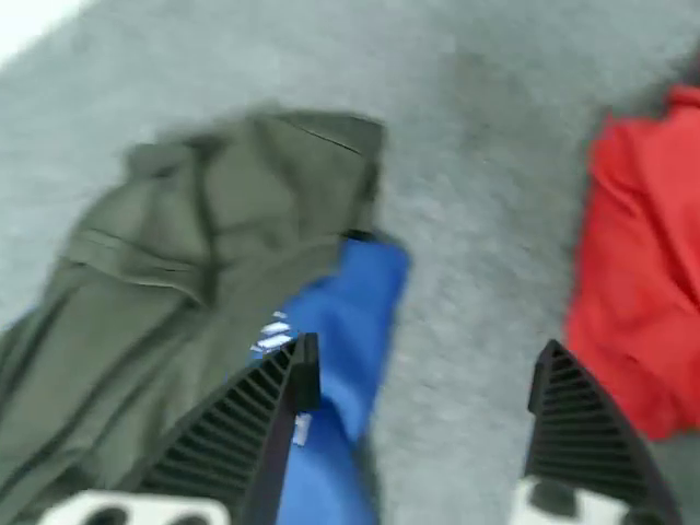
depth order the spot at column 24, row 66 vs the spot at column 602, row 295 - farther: spot at column 24, row 66
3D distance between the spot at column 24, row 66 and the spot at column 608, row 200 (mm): 400
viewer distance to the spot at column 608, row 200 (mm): 242
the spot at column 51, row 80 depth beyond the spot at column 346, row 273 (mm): 103
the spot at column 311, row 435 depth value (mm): 239
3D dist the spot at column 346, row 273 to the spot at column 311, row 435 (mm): 81
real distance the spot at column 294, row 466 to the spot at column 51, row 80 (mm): 317
